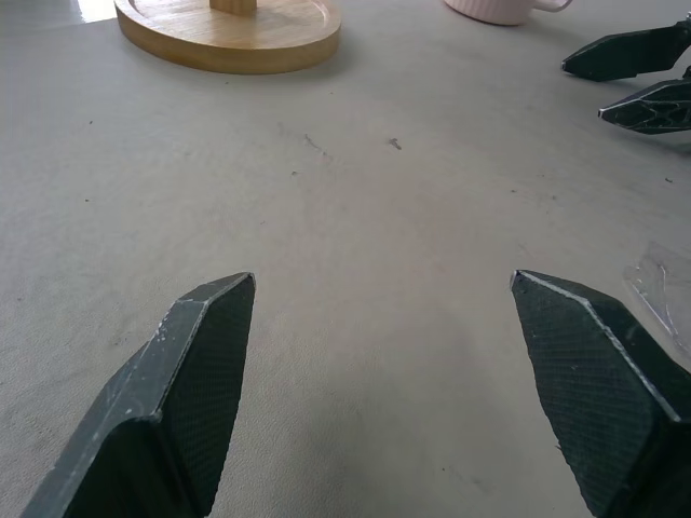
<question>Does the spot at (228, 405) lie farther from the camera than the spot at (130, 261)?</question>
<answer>Nope.</answer>
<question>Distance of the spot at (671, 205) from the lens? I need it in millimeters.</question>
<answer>200</answer>
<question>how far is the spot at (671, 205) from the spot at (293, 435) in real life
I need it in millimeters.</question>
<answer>204</answer>
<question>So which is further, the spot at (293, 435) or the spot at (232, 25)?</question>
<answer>spot at (232, 25)</answer>
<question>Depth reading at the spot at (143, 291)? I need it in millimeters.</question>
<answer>125</answer>
